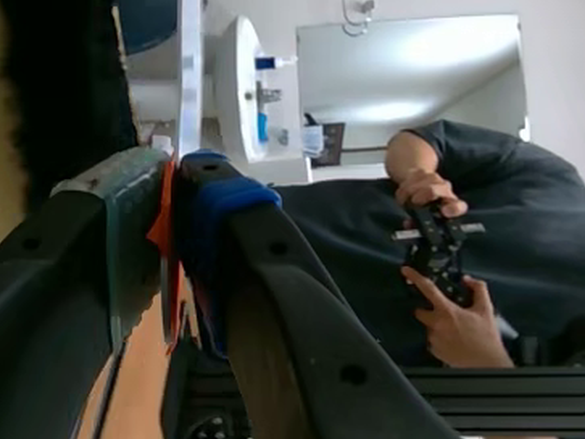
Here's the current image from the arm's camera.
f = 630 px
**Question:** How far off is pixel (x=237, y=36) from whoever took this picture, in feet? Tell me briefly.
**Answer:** Relative to the camera, pixel (x=237, y=36) sits at a depth of 7.5 ft.

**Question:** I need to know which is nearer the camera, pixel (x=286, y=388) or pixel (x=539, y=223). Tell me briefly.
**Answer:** Of the two, pixel (x=286, y=388) and pixel (x=539, y=223), the one nearest the camera is pixel (x=286, y=388).

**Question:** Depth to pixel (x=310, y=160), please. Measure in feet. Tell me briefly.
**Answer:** The z-distance from the camera to pixel (x=310, y=160) is 9.3 ft.

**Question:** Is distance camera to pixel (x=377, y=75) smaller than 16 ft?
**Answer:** Yes

